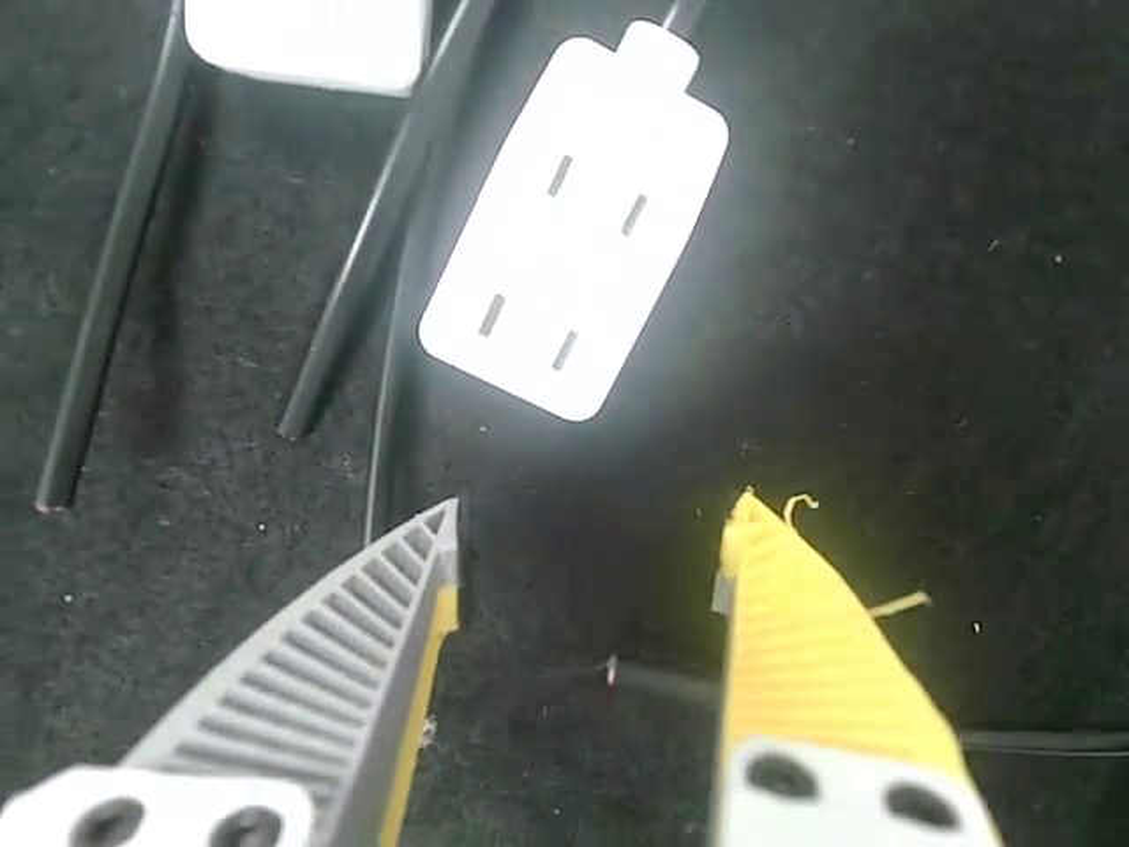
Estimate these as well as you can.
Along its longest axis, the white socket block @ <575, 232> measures 0.05 m.
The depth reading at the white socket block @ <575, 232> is 0.11 m.
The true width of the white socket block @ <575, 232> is 0.03 m.
